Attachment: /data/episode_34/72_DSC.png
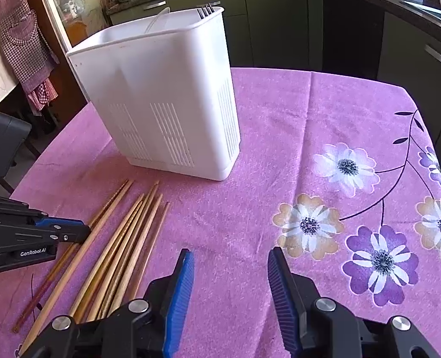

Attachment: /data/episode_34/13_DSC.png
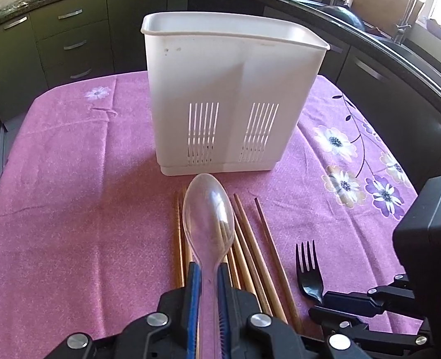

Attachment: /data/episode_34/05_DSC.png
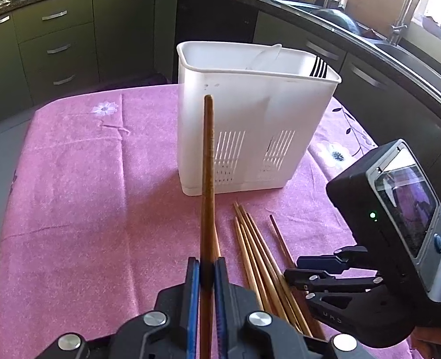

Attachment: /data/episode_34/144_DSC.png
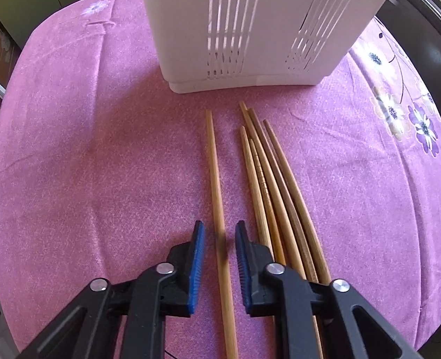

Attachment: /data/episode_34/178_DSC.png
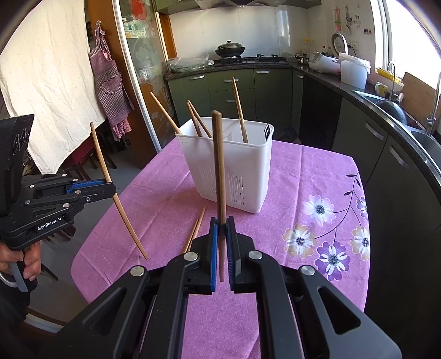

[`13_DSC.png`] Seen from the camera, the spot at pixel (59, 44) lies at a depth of 115.8 cm.
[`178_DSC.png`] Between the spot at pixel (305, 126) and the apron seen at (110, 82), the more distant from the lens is the spot at pixel (305, 126).
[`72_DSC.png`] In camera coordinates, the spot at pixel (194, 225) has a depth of 23.3 cm.
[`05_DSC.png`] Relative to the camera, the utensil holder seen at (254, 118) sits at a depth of 23.3 cm.
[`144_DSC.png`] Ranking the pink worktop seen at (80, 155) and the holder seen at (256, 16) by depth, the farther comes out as the pink worktop.
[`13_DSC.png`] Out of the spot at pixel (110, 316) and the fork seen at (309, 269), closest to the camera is the spot at pixel (110, 316).
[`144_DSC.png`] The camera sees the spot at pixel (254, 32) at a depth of 9.8 cm.
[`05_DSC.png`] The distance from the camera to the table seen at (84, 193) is 28.6 cm.
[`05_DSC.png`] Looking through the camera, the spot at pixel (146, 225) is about 27.2 cm away.
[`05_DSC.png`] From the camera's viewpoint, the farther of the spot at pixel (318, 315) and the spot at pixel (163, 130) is the spot at pixel (163, 130).
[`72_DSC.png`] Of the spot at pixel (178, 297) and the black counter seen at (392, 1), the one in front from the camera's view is the spot at pixel (178, 297).
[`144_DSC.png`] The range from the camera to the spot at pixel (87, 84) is 15.1 cm.
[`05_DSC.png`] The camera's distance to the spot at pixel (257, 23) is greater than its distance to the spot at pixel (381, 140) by 20.4 cm.
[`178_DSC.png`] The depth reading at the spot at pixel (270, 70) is 132.7 cm.
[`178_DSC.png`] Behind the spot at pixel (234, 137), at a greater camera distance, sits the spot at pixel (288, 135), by 144.2 cm.
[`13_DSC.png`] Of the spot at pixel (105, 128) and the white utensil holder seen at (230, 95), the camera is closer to the white utensil holder seen at (230, 95).
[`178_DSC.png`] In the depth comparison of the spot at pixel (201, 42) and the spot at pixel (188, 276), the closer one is the spot at pixel (188, 276).
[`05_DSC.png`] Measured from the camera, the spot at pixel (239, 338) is 7.1 cm away.
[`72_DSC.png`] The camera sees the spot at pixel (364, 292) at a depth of 16.3 cm.
